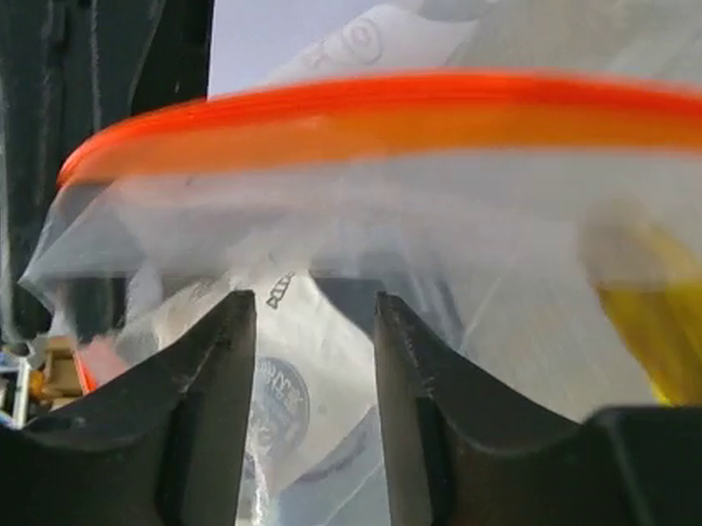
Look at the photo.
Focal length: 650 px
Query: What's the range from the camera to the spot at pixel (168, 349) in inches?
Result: ~4.0 inches
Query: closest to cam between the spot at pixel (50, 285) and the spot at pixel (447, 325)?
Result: The spot at pixel (50, 285)
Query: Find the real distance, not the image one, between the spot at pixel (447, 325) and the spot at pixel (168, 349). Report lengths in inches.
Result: ~18.4 inches
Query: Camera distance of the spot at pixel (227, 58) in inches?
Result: ~28.5 inches
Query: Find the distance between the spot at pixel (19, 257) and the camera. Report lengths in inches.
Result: ~3.7 inches
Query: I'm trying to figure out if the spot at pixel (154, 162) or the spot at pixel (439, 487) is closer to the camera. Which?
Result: The spot at pixel (439, 487)
